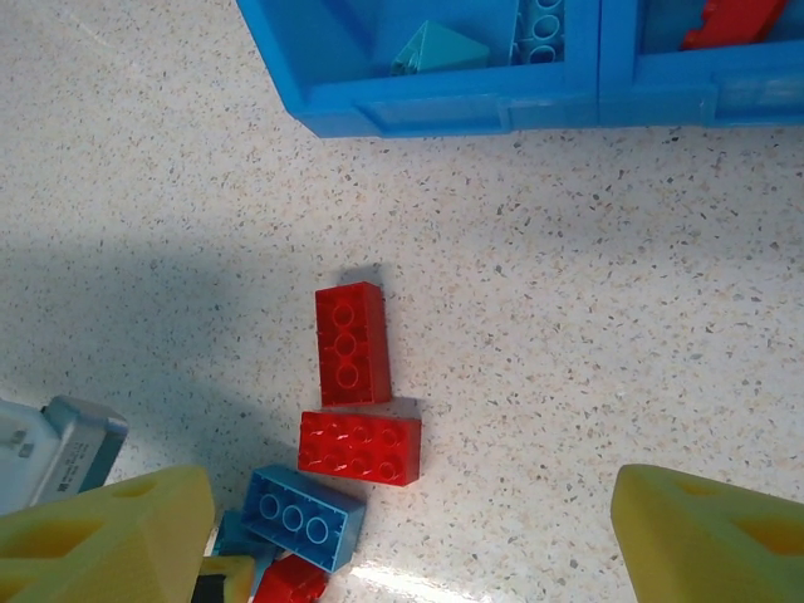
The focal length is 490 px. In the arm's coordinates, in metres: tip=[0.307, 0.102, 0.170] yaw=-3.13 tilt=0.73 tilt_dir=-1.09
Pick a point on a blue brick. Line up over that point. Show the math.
Blue brick: at (310, 520)
Spot straight below the gripper: (535, 432)
Error right in the picture ≈ -0.114 m
Error up in the picture ≈ -0.046 m
Picture right, in the arm's axes = (cos(yaw), sin(yaw)) = (cos(-3.13), sin(-3.13)) = (-1.000, -0.012)
Picture up, in the arm's axes = (-sin(yaw), cos(yaw)) = (0.012, -1.000)
Move = error right × picture right + error up × picture up = -0.114 × (-1.000, -0.012) + (-0.046) × (0.012, -1.000) = (0.113, 0.047) m
Target = tip + move = (0.307, 0.102) + (0.113, 0.047) = (0.420, 0.149) m
Length of the move = √(0.113² + 0.047²) = 0.122 m
Lined up before the move (within 0.02 m)? 0.122 ≥ 0.02, so no
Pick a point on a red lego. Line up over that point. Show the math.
Red lego: at (358, 446)
Spot straight below the gripper: (535, 432)
Error right in the picture ≈ -0.086 m
Error up in the picture ≈ -0.007 m
Picture right, in the arm's axes = (cos(yaw), sin(yaw)) = (cos(-3.13), sin(-3.13)) = (-1.000, -0.012)
Picture up, in the arm's axes = (-sin(yaw), cos(yaw)) = (0.012, -1.000)
Move = error right × picture right + error up × picture up = -0.086 × (-1.000, -0.012) + (-0.007) × (0.012, -1.000) = (0.086, 0.008) m
Target = tip + move = (0.307, 0.102) + (0.086, 0.008) = (0.393, 0.110) m
Length of the move = √(0.086² + 0.008²) = 0.086 m
Lined up before the move (within 0.02 m)? 0.086 ≥ 0.02, so no
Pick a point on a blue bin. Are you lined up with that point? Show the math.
Blue bin: at (328, 50)
Spot straight below the gripper: (535, 432)
Error right in the picture ≈ -0.087 m
Error up in the picture ≈ 0.199 m
Picture right, in the arm's axes = (cos(yaw), sin(yaw)) = (cos(-3.13), sin(-3.13)) = (-1.000, -0.012)
Picture up, in the arm's axes = (-sin(yaw), cos(yaw)) = (0.012, -1.000)
Move = error right × picture right + error up × picture up = -0.087 × (-1.000, -0.012) + 0.199 × (0.012, -1.000) = (0.089, -0.198) m
Target = tip + move = (0.307, 0.102) + (0.089, -0.198) = (0.396, -0.096) m
Length of the move = √(0.089² + (-0.198)²) = 0.217 m
Lined up (within 0.02 m)? 0.217 ≥ 0.02, so no
